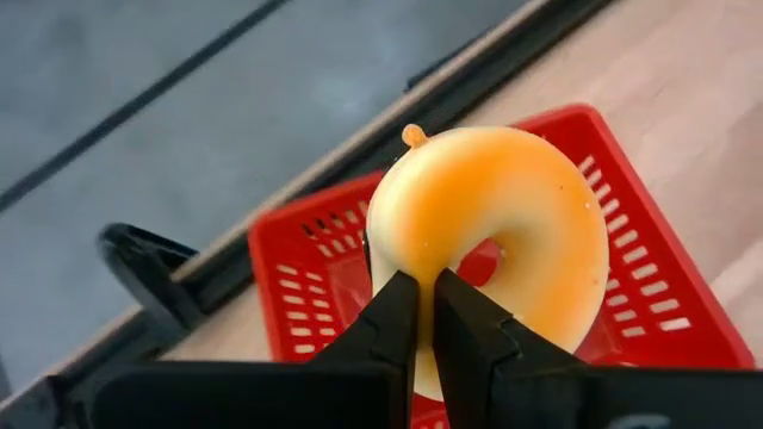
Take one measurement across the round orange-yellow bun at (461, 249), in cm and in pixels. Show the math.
Physical span ≈ 7.3 cm
Opposite edges: (372, 282), (596, 200)
Apparent span = √((596 − 372)² + (282 − 200)²) = 239 px
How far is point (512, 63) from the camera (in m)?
0.23
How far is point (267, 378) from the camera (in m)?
0.04
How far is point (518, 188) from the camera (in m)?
0.11
